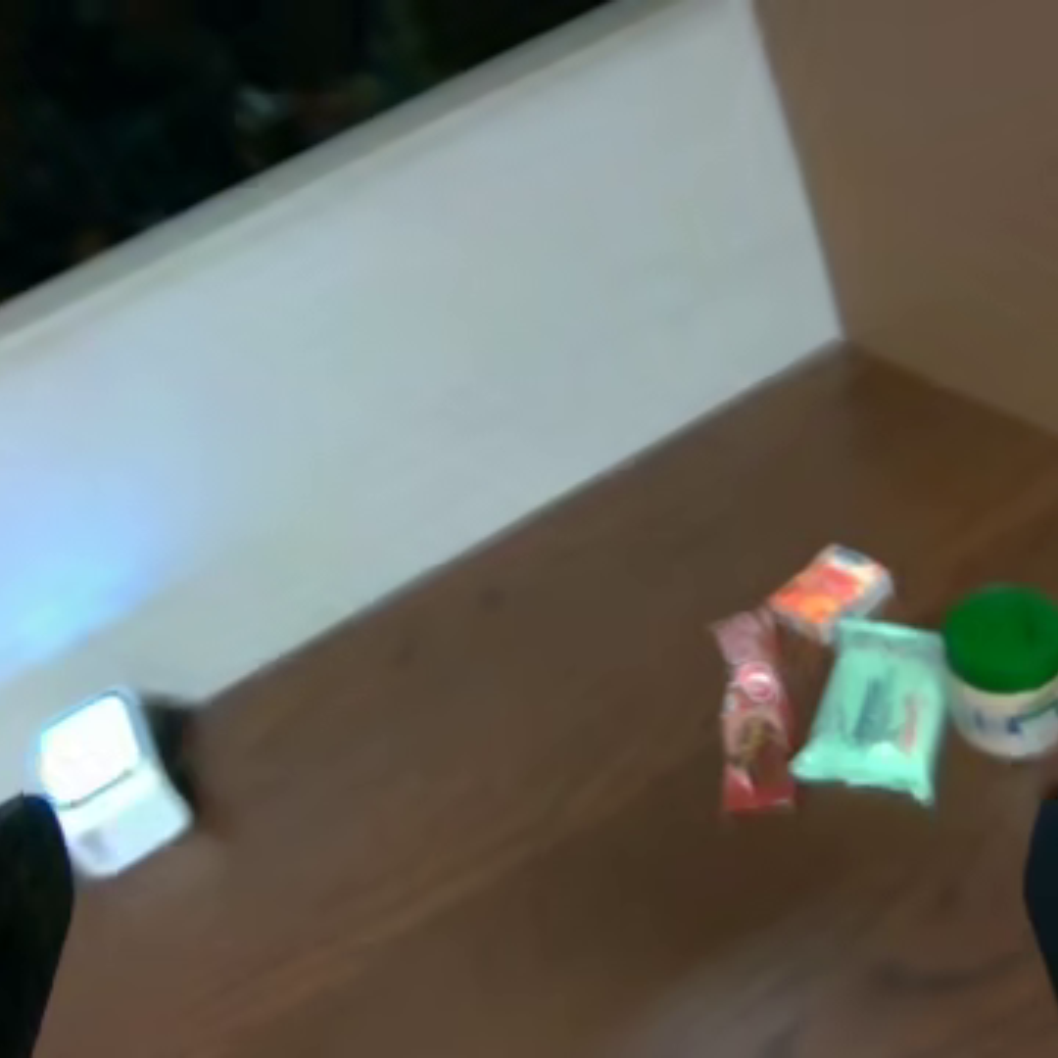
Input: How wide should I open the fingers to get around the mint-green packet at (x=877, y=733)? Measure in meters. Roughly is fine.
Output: 0.07
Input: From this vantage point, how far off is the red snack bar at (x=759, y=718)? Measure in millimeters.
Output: 638
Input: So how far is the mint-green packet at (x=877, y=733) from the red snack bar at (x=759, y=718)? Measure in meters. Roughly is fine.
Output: 0.08
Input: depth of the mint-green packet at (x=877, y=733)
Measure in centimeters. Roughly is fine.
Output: 58
